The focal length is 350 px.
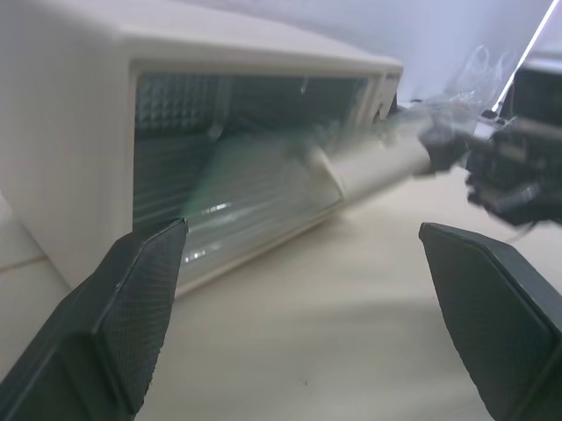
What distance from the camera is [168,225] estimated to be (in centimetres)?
9.0

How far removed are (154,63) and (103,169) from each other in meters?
0.048

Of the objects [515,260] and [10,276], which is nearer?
[515,260]

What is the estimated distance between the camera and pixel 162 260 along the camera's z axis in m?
0.081

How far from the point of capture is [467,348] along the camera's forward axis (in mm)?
77

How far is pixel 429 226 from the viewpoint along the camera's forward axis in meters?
0.098

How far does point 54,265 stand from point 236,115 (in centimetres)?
26.5

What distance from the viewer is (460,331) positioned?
7.9 cm

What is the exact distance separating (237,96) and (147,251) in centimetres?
36.9

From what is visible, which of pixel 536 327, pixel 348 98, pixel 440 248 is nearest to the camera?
pixel 536 327

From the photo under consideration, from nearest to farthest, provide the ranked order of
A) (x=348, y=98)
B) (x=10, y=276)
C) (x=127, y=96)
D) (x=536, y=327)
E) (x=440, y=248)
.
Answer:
(x=536, y=327)
(x=440, y=248)
(x=127, y=96)
(x=10, y=276)
(x=348, y=98)

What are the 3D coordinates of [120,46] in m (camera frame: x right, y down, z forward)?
(-0.059, -0.060, 0.125)

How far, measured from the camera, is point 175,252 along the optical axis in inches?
3.53

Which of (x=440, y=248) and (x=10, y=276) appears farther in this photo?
(x=10, y=276)

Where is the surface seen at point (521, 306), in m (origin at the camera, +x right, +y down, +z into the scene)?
(0.044, 0.017, 0.062)

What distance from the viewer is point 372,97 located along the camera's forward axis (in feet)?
0.985

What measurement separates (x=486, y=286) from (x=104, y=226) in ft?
0.495

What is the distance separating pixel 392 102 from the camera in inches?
12.83

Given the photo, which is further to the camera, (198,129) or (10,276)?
(198,129)

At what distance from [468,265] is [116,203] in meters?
0.136

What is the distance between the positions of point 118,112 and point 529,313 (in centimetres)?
14.4

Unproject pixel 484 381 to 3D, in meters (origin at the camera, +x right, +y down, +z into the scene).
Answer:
(0.042, 0.036, 0.071)

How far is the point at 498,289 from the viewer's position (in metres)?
0.067
